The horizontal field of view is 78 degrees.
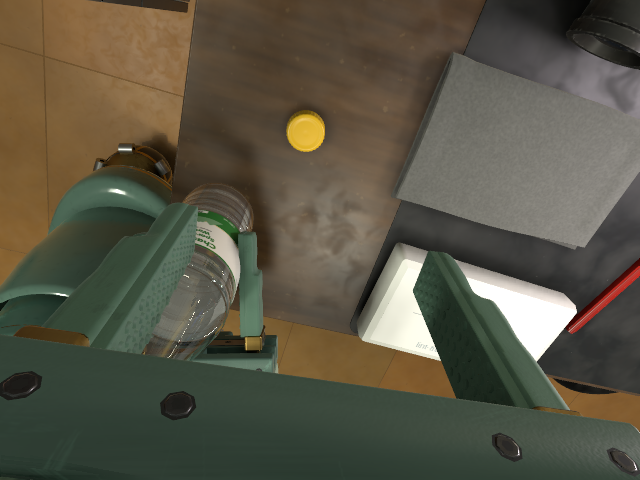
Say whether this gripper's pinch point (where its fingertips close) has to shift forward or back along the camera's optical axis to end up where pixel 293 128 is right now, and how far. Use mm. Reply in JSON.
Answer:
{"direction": "forward", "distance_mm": 159}

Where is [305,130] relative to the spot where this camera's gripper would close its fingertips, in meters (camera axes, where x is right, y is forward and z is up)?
(-0.009, 0.160, 0.091)

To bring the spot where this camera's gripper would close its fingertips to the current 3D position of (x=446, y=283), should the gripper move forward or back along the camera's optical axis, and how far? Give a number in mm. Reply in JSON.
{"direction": "back", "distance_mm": 19}

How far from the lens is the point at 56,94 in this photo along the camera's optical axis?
100.7 cm

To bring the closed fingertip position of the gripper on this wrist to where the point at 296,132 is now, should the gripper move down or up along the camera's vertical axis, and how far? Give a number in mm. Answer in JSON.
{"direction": "up", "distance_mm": 90}

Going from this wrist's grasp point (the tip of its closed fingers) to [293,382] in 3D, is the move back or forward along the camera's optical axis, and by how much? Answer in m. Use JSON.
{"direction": "back", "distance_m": 0.089}

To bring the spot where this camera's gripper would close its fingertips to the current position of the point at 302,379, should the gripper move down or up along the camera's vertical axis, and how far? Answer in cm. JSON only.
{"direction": "down", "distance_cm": 1.9}

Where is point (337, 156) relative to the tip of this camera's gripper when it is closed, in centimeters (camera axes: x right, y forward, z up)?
(1.8, 18.4, 7.6)

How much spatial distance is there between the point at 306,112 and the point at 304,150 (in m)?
0.029

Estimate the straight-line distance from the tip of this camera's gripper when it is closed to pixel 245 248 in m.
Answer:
0.132

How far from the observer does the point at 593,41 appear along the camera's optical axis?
283 millimetres

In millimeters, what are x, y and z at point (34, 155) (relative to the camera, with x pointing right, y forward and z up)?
(-783, 1080, 232)

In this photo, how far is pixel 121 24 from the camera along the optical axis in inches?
36.90

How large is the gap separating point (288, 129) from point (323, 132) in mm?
28

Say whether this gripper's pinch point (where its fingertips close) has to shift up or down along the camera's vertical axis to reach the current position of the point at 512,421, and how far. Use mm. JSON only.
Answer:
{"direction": "down", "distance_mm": 26}

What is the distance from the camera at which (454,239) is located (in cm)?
37.6

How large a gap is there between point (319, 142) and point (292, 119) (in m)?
0.028

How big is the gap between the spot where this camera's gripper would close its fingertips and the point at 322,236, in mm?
220

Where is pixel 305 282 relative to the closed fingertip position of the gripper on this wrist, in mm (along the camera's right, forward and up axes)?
(-12, 244, -39)

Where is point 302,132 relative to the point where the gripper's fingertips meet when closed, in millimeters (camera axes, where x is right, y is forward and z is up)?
(-11, 161, 90)
